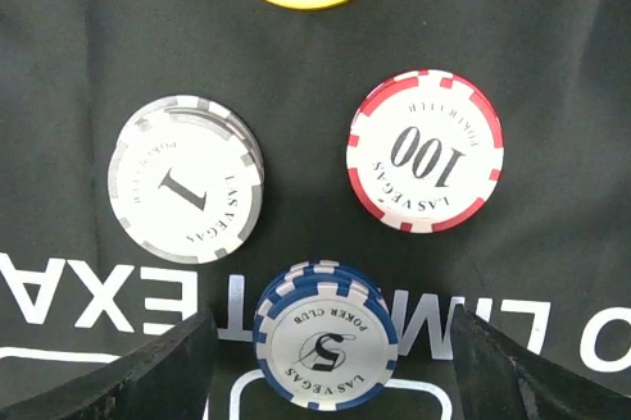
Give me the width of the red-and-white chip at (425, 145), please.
40 mm
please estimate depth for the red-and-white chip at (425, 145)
127 mm
